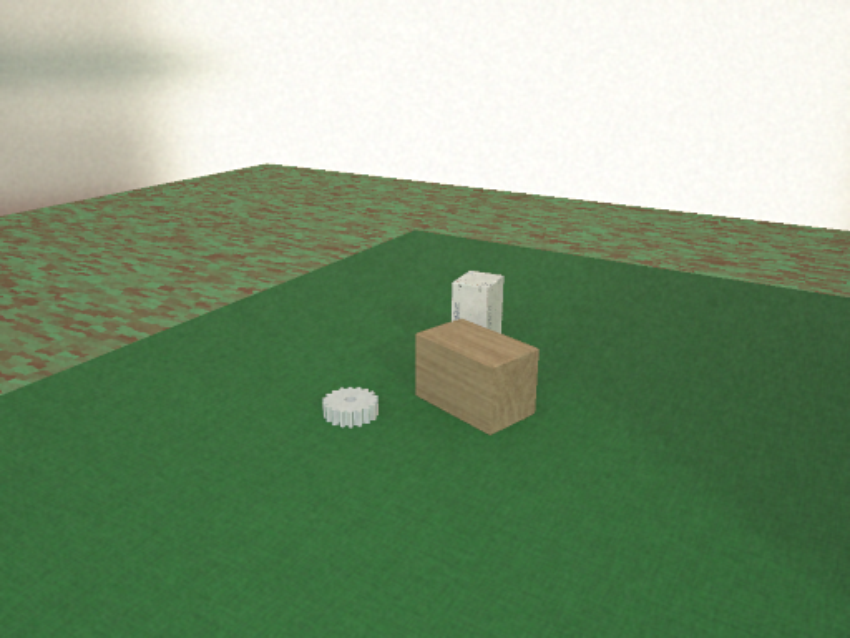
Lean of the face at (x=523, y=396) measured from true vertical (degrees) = 0
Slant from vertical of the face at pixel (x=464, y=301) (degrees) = 0
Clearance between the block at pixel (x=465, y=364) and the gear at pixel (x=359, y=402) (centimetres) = 4
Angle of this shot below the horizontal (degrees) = 21
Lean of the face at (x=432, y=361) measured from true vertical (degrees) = 0
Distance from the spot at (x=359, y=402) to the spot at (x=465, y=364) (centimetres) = 9
